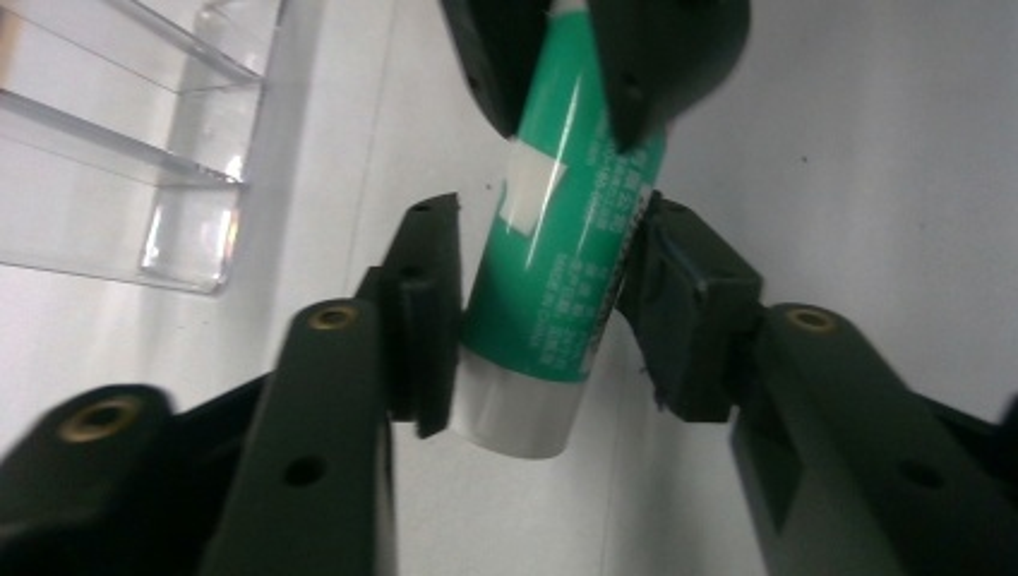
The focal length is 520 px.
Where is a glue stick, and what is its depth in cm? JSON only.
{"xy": [577, 186], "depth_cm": 7.6}
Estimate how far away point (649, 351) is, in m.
0.085
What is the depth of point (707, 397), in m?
0.074
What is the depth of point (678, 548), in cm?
11.4
